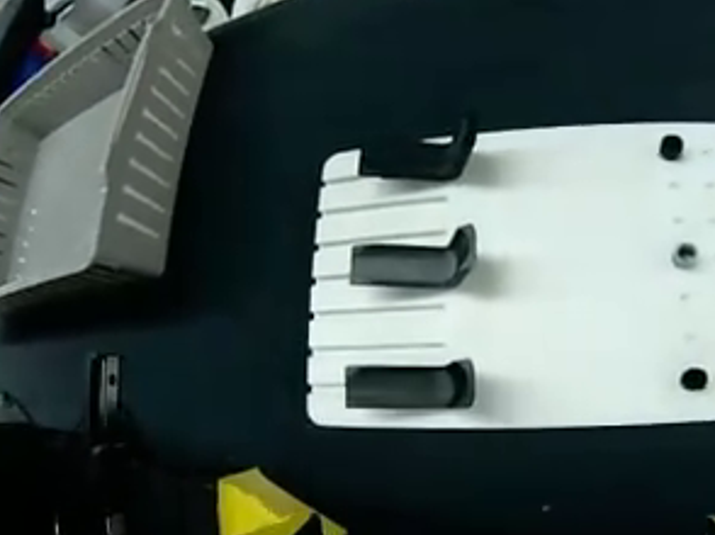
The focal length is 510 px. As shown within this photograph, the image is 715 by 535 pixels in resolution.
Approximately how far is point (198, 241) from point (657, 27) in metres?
0.34

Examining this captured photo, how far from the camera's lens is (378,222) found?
0.946 ft

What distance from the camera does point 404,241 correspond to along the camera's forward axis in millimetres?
278

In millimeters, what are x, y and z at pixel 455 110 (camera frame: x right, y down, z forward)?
(55, -96, 299)

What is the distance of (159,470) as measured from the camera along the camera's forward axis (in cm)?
15.4

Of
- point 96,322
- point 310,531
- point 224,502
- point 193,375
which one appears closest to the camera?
point 310,531

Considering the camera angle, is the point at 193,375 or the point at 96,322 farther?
the point at 96,322

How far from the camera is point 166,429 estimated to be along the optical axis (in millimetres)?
337

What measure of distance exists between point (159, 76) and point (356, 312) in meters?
0.25

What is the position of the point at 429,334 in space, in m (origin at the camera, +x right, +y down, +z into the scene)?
(0.036, 0.034, 0.258)

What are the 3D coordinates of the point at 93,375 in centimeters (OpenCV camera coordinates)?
(-10.1, 3.5, 17.2)

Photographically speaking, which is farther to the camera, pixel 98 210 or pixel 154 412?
pixel 154 412

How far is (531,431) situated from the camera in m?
0.23

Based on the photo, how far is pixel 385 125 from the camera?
318 mm

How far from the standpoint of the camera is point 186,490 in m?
0.15

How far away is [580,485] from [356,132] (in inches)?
9.74

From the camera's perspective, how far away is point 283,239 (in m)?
0.33

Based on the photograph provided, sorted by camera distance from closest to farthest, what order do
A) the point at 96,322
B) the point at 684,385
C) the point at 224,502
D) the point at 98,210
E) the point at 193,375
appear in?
the point at 224,502 < the point at 684,385 < the point at 98,210 < the point at 193,375 < the point at 96,322

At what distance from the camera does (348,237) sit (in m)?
0.29

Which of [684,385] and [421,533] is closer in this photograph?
[684,385]

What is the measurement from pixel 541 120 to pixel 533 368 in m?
0.14

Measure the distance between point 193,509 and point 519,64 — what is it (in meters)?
0.29

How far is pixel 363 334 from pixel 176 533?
15.3cm
